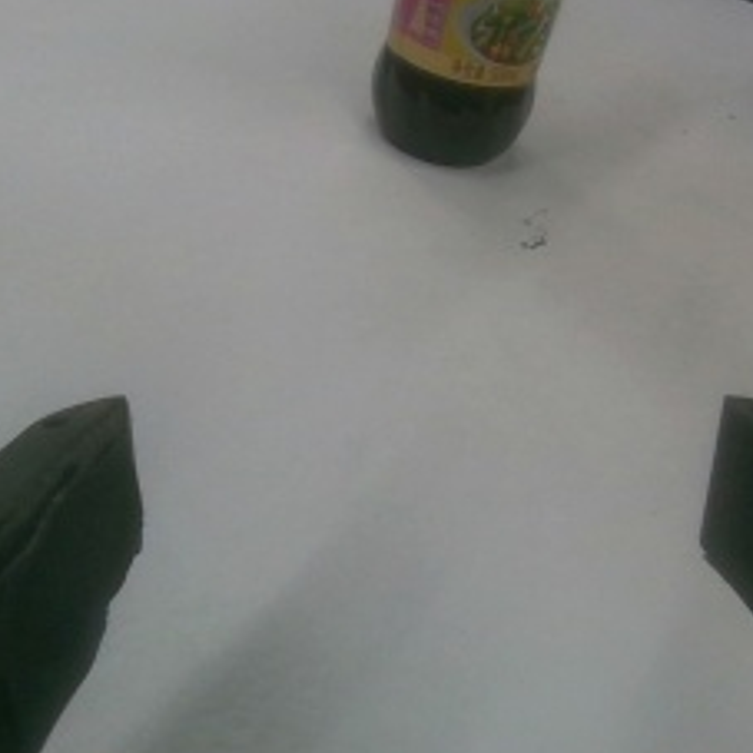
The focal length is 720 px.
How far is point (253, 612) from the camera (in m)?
0.150
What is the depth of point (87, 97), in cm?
28.0
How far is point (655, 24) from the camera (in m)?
0.468
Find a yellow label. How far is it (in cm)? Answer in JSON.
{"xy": [472, 34], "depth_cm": 25.0}
